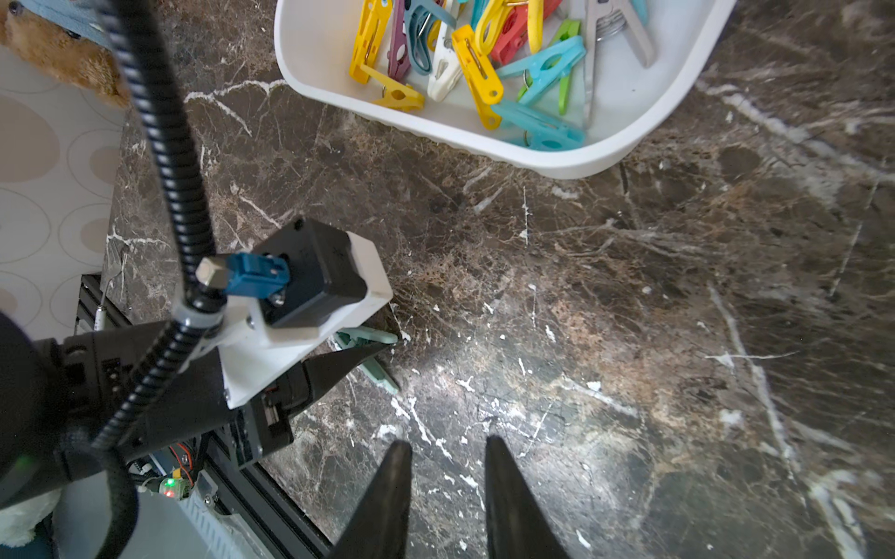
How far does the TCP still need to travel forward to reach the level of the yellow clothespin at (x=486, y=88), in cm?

14.3

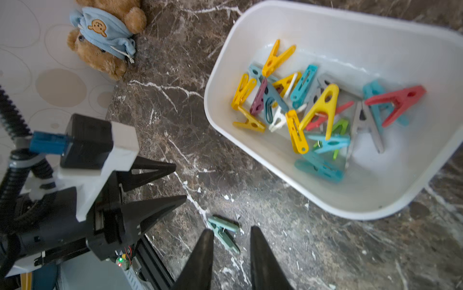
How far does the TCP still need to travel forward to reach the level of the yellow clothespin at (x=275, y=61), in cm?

19.7

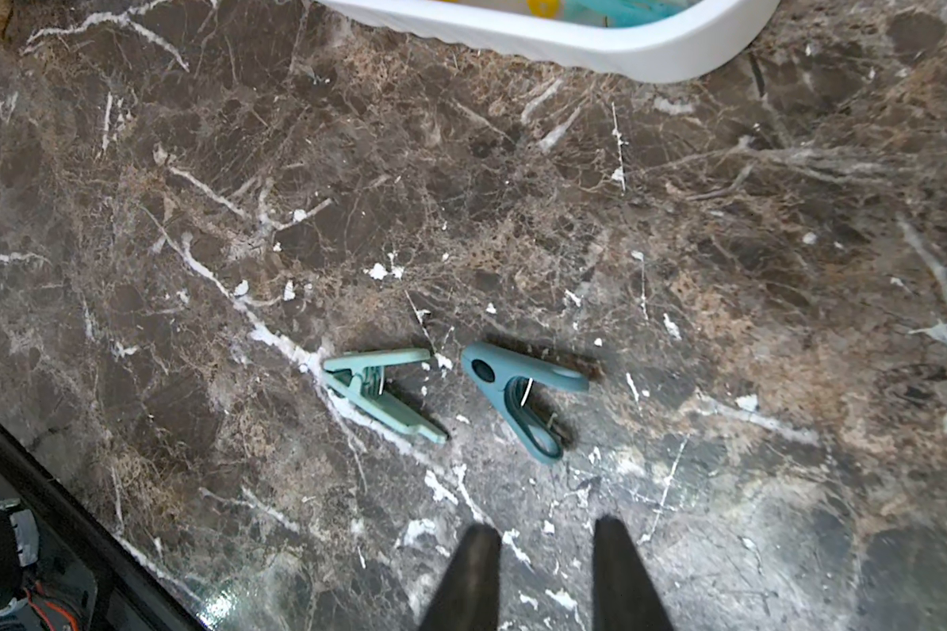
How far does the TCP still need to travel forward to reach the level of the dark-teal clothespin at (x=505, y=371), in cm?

10.9

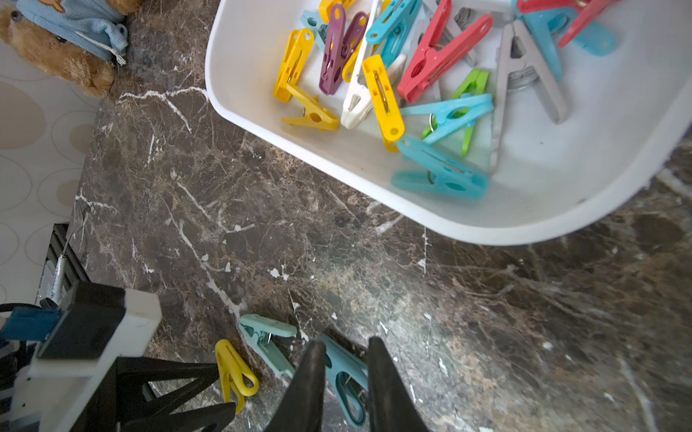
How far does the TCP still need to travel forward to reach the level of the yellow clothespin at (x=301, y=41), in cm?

16.9

